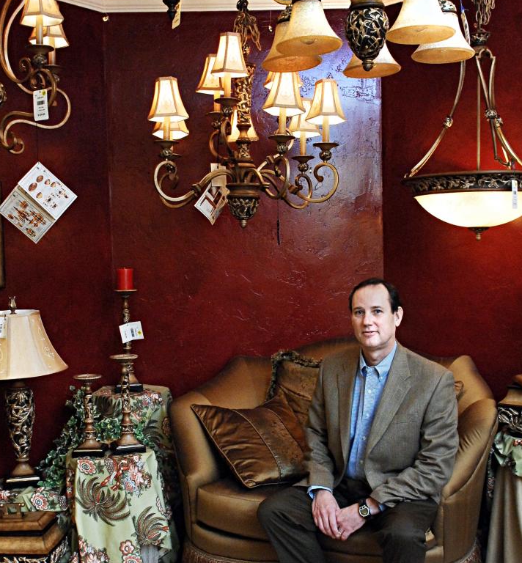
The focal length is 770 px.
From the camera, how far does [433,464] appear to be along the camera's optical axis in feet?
9.29

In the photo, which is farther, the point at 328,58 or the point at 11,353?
the point at 328,58

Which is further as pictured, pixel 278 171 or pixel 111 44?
pixel 111 44

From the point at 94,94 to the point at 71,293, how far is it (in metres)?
1.03

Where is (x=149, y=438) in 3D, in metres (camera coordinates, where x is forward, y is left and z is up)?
(3.59, 0.53, -0.74)

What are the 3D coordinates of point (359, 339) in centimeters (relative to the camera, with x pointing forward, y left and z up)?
(298, -38, -22)

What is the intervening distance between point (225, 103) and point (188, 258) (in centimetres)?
138

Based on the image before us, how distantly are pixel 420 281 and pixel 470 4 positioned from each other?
135 centimetres

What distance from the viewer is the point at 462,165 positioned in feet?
12.3

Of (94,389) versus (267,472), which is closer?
(267,472)

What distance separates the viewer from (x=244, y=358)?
3.94 m

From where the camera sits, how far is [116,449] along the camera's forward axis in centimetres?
331

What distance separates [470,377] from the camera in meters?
3.49

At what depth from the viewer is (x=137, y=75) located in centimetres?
398

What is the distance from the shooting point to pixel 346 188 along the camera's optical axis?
408cm

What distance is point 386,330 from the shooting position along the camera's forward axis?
116 inches

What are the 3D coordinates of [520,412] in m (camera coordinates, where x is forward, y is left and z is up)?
(3.10, -1.05, -0.53)

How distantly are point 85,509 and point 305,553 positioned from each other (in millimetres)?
931

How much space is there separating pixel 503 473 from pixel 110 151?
2.46m

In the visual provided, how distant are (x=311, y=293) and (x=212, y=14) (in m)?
1.53

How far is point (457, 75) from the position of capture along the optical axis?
12.4 ft
